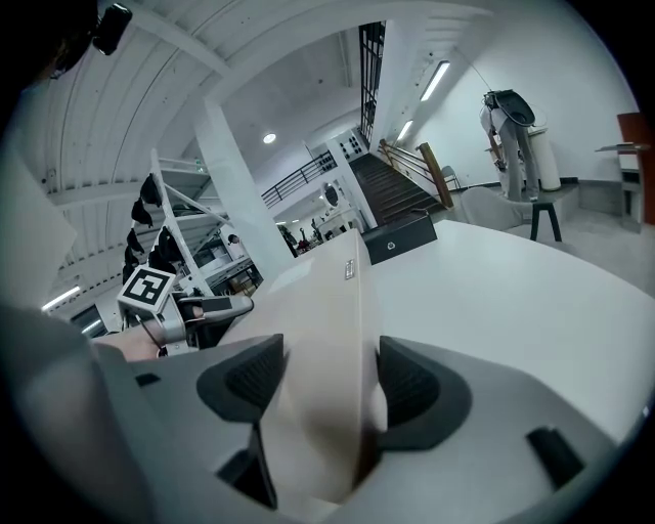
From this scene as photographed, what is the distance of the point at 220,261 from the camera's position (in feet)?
3.104

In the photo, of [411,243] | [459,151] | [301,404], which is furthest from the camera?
[459,151]

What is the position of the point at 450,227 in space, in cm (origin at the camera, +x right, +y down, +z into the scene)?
(35.1, -10.1, 38.5)

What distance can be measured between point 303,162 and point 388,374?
7128mm

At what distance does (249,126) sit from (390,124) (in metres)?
4.397

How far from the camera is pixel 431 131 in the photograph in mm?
2823

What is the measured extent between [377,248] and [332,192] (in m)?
3.383

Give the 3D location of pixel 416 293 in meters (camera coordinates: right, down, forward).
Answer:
(0.134, 0.050, 0.226)

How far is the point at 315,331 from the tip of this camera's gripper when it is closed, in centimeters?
0.7

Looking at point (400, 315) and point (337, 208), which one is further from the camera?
point (337, 208)

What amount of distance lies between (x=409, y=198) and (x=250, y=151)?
19.863ft

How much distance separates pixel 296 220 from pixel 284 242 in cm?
537.8

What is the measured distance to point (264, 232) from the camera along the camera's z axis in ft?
3.803

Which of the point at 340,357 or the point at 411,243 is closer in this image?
the point at 340,357

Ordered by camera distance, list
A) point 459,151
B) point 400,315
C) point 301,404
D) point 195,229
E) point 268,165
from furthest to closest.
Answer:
point 268,165 → point 459,151 → point 195,229 → point 400,315 → point 301,404

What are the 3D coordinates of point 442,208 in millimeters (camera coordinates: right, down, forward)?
(2172, -1049, 2563)

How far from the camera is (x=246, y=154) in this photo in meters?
4.919

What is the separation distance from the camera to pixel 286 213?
20.210ft

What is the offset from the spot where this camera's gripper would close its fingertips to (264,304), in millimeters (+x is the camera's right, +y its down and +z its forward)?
(-67, -6, 53)

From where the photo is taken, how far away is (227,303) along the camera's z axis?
199 millimetres

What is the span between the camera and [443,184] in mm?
2290

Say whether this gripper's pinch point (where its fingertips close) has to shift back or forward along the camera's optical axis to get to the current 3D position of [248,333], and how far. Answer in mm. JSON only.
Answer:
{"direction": "forward", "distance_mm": 25}

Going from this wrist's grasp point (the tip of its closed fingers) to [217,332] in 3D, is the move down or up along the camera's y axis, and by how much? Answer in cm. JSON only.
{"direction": "down", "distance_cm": 5.7}

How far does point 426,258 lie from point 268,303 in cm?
31.7

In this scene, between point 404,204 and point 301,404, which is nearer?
point 301,404

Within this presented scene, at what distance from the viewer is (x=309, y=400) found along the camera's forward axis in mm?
62

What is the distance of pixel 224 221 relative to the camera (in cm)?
107.4
